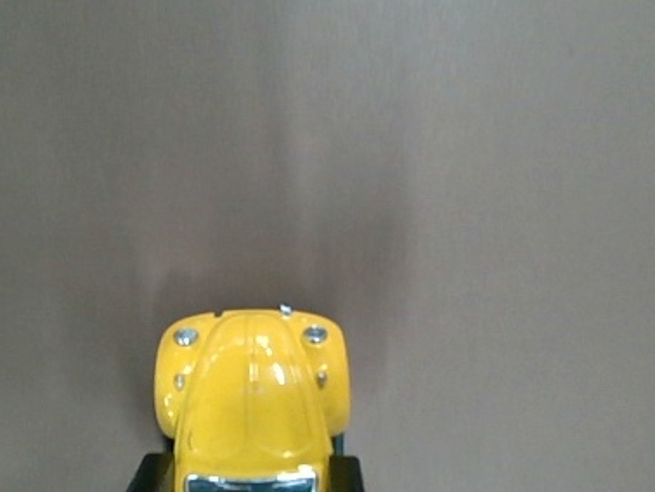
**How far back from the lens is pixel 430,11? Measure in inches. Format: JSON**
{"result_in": 6.8}

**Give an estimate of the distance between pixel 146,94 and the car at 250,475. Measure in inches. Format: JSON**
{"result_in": 3.8}

